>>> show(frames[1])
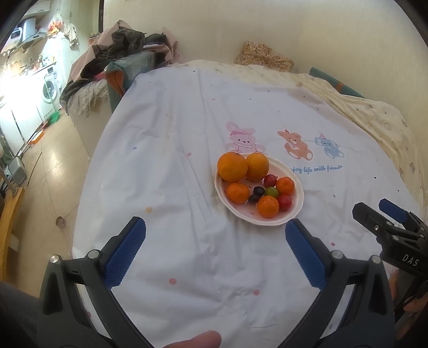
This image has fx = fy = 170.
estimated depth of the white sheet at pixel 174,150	37.8 cm
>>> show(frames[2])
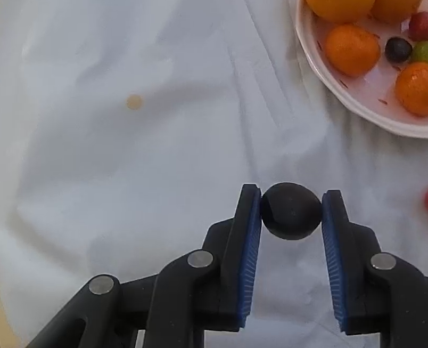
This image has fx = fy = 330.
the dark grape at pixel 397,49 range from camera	22.8 cm
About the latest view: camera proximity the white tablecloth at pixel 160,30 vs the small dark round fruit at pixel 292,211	the small dark round fruit
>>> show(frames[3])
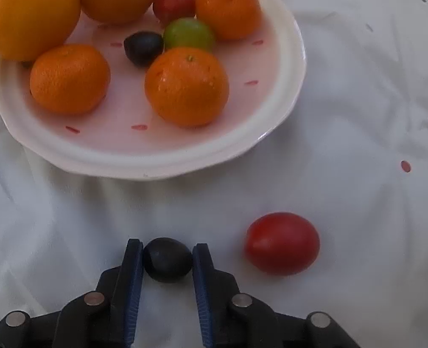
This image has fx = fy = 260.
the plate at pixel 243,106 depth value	14.3 cm
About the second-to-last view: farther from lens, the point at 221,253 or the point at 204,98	the point at 204,98
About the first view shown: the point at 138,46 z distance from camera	55.9 cm
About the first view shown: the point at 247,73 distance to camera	96.8 cm
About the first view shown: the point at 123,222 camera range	23.1 cm
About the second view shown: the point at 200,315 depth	7.5 cm
